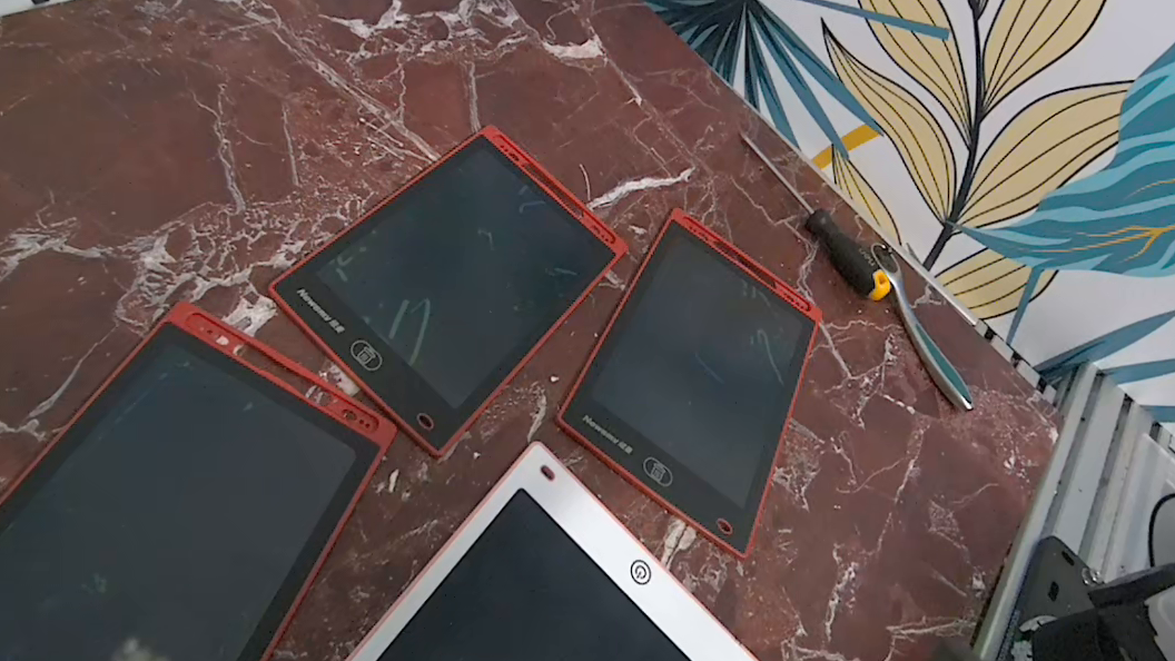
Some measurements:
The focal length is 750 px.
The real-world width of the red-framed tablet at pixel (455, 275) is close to 0.143 m.
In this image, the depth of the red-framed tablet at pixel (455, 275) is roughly 0.508 m.
